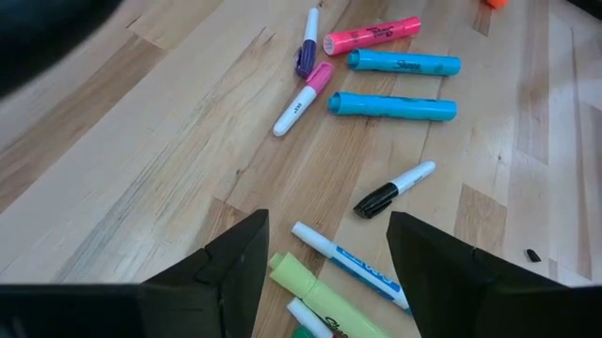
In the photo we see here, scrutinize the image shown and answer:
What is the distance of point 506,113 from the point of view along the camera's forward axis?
0.321 meters

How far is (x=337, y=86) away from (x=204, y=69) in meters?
0.112

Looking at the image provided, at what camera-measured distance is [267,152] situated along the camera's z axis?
224 millimetres

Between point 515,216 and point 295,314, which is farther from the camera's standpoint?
point 515,216

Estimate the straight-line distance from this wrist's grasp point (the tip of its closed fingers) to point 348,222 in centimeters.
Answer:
11.2

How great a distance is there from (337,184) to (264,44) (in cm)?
14.1

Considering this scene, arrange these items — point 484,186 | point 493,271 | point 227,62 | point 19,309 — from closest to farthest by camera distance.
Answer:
point 19,309, point 493,271, point 227,62, point 484,186

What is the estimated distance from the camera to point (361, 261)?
0.199 m

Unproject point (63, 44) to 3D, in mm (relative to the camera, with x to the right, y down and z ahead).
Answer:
(-171, -91, 215)

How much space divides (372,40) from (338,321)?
0.811 ft

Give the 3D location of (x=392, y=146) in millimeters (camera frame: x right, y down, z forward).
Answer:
(76, -21, 258)

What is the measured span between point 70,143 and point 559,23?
61.7cm

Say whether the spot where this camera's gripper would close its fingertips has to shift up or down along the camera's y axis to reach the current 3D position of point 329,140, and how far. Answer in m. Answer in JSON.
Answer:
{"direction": "up", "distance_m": 0.044}

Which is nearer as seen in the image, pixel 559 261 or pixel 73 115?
pixel 73 115

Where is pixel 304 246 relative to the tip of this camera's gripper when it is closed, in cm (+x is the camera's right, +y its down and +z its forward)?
(-0.9, 3.1, 9.2)

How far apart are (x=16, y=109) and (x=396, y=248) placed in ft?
0.776

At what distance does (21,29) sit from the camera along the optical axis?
0.211 metres

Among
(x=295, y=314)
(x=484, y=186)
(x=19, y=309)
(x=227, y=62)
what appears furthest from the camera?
(x=484, y=186)

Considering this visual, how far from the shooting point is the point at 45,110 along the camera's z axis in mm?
193

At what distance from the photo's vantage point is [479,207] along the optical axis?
0.842 ft

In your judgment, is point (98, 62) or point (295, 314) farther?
point (98, 62)

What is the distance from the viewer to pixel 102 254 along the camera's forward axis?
169 millimetres

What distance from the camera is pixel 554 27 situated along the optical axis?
1.427 ft

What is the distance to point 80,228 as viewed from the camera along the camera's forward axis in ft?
0.562

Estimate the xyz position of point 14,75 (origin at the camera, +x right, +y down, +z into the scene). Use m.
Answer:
(-0.188, -0.063, 0.197)

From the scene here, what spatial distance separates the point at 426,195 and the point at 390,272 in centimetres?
7.3

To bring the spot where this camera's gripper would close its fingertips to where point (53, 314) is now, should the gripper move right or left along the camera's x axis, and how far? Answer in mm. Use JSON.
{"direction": "left", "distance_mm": 40}
